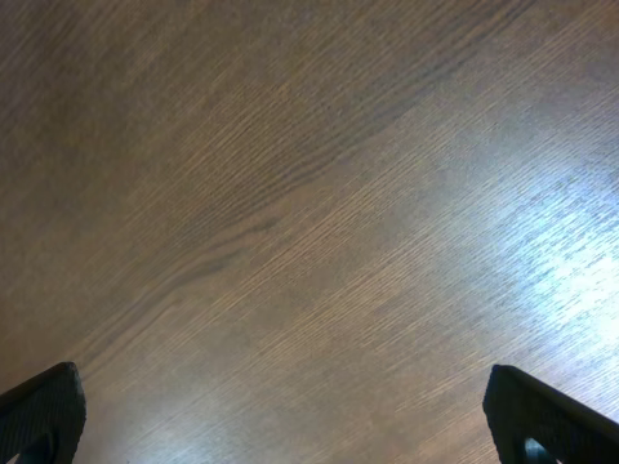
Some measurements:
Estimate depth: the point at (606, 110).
I'd estimate 271mm.
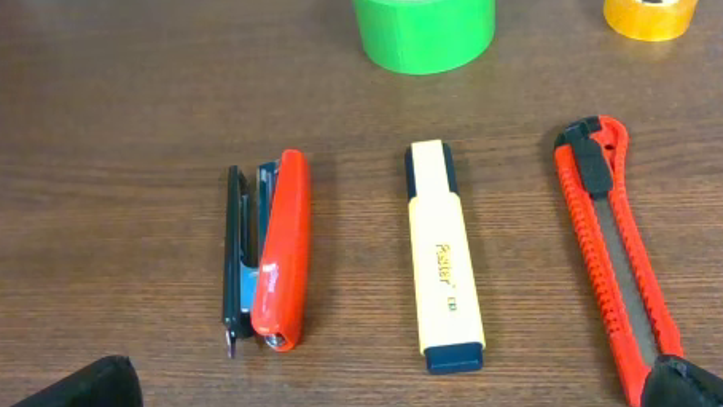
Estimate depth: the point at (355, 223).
I'd estimate 260mm.
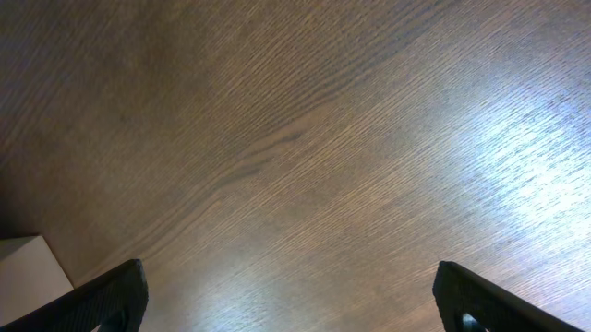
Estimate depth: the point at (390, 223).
I'd estimate 276mm.
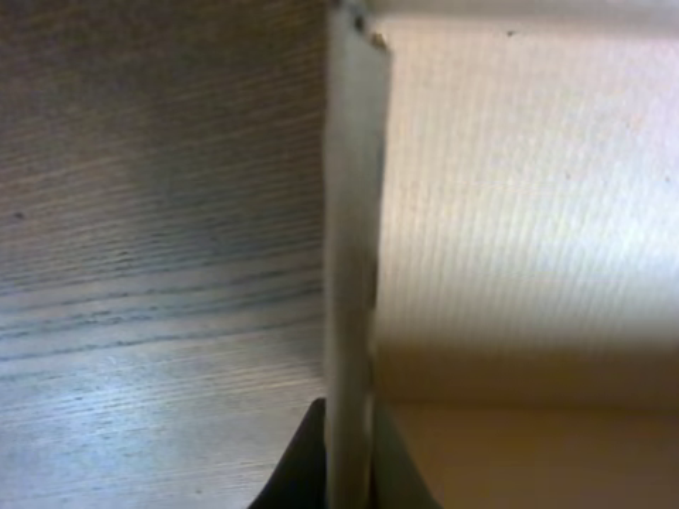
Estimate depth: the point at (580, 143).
I'd estimate 129mm.
